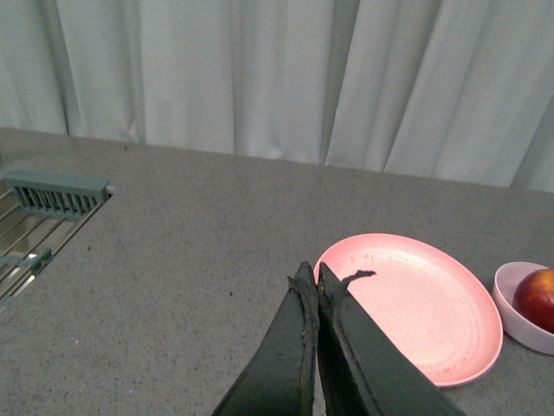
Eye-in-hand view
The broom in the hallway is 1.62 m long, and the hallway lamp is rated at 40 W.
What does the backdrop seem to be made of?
It seems to be made of fabric, hanging in folds.

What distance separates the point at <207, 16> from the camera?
About 61.4 centimetres from the camera.

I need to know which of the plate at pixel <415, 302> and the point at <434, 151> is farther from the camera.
The point at <434, 151>.

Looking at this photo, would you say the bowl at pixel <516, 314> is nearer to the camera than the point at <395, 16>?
yes

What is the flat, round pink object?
A plate

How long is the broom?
The broom is 1.62 m long.

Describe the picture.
A dark gripper reaches over a grey surface with a pink plate, a pale bowl holding a red, apple-like fruit, and part of a wire rack or basket at the left, in front of a light grey curtain.

